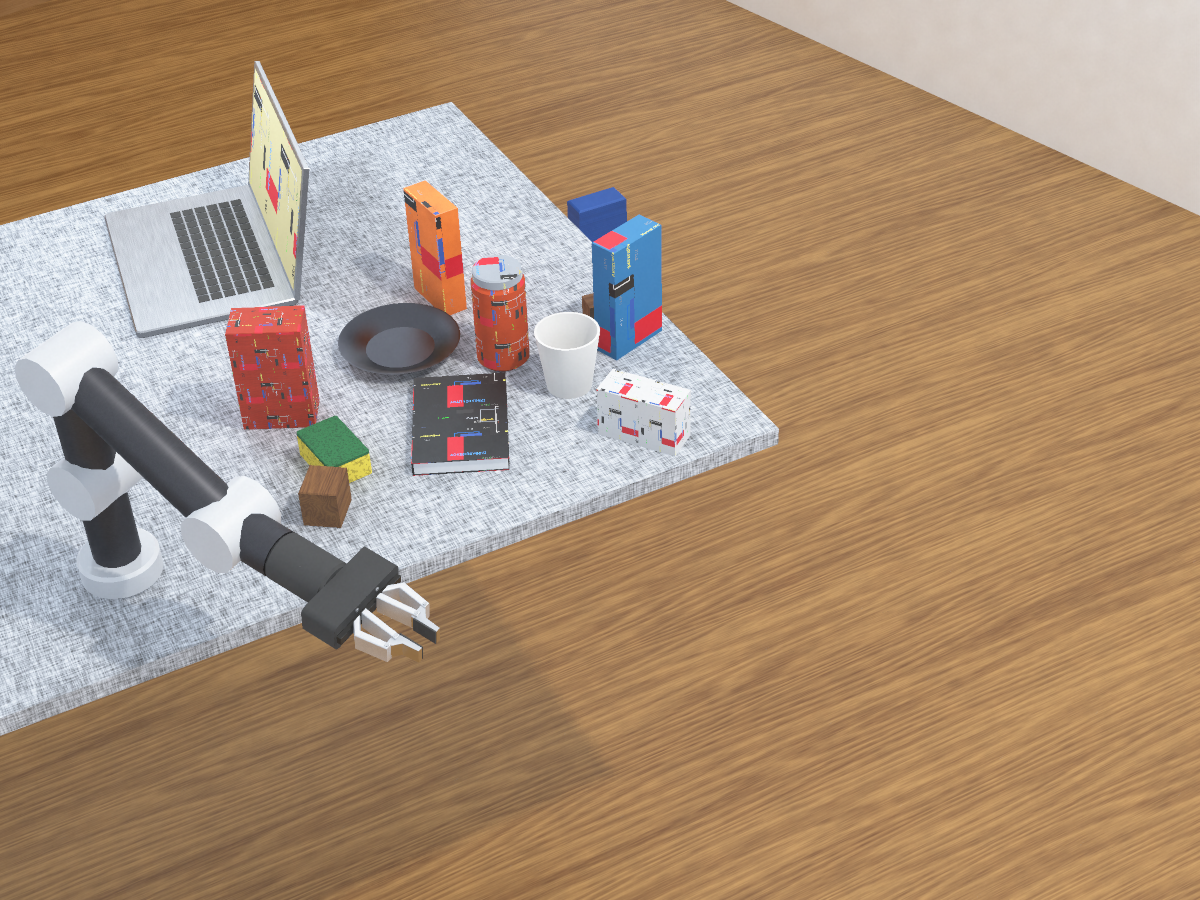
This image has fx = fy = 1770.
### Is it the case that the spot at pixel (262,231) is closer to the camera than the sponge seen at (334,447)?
no

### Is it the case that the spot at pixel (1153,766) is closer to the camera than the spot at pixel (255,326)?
no

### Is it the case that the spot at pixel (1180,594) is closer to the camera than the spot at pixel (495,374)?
no

